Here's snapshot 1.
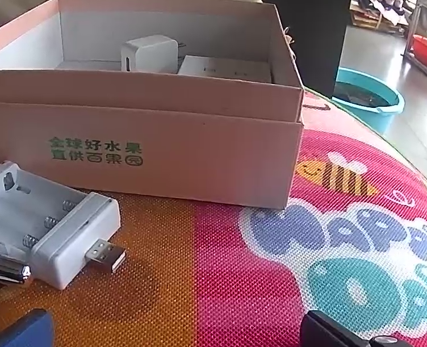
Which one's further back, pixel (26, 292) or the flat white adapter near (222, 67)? the flat white adapter near (222, 67)
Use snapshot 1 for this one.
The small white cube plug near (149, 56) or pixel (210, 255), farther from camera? the small white cube plug near (149, 56)
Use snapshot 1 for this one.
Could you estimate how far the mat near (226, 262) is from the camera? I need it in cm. approximately 19.0 cm
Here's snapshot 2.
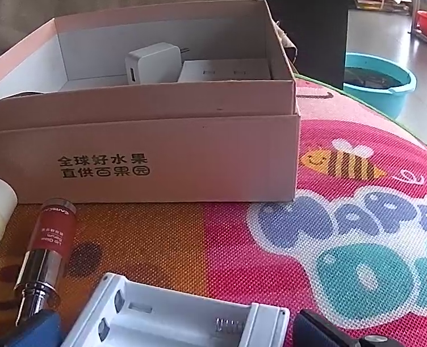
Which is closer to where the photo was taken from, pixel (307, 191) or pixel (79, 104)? pixel (79, 104)
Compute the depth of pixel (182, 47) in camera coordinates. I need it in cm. approximately 37.0 cm
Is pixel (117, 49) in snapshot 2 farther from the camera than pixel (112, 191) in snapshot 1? yes
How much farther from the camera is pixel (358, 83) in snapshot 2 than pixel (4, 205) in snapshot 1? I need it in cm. 127.7 cm
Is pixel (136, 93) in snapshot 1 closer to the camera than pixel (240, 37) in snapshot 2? yes
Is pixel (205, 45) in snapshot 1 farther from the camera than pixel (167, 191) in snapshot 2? yes
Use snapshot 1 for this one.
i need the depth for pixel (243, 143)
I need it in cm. approximately 20.3 cm
